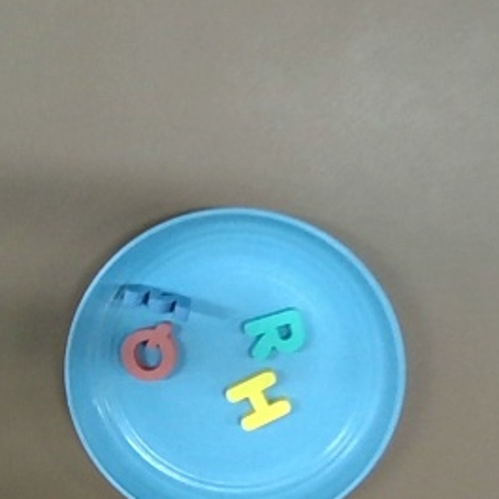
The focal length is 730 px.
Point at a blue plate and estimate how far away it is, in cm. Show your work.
Pixel: (215, 452)
Edge pixels: (66, 371), (403, 371)
Size in pixels = 403 - 66 = 337 px
Physical size ≈ 19.6 cm
Distance from the camera = focal length · physical size / size in pixels = 730 · 19.6 / 337 = 42.5 cm
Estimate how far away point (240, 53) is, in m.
0.423
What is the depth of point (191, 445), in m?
0.446
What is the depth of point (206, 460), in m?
0.448
